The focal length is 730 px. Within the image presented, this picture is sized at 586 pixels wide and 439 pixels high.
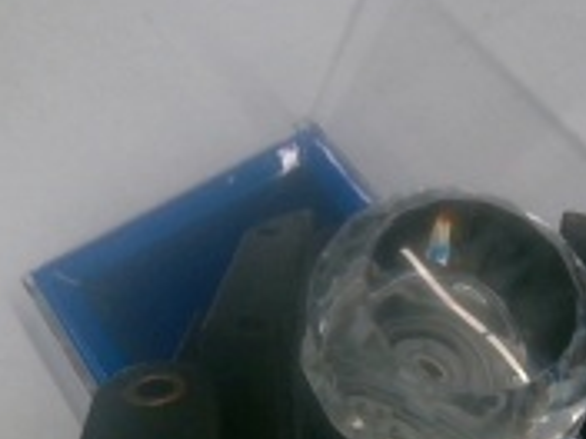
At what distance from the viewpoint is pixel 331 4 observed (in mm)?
255

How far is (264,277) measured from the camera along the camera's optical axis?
0.090m

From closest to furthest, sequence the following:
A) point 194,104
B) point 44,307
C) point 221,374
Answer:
point 221,374, point 44,307, point 194,104

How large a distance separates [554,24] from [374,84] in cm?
7.2

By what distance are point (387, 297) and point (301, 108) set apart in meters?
0.149

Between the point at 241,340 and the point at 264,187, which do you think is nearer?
the point at 241,340

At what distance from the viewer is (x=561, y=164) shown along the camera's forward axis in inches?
8.64

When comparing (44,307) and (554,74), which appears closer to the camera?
(44,307)

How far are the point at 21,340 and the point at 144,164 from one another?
0.060 meters

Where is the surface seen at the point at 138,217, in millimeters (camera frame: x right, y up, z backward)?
(-39, 0, -193)

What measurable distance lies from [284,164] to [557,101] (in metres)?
0.098

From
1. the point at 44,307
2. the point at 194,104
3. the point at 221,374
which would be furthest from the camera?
the point at 194,104

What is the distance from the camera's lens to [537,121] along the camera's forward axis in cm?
22.8

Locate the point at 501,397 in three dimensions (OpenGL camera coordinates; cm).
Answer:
(2.4, -2.1, -8.0)

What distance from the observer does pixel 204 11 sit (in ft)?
0.828

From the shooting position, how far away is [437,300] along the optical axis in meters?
0.087

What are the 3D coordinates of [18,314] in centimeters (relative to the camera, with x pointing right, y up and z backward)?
(-7.0, -2.5, -19.5)

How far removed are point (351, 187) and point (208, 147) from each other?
0.051 meters

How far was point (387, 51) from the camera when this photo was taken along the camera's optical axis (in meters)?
0.244

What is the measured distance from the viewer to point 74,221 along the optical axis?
8.26 inches

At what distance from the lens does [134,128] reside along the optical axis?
227 mm

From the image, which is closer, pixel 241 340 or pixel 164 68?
pixel 241 340

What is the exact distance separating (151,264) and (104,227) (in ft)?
0.096
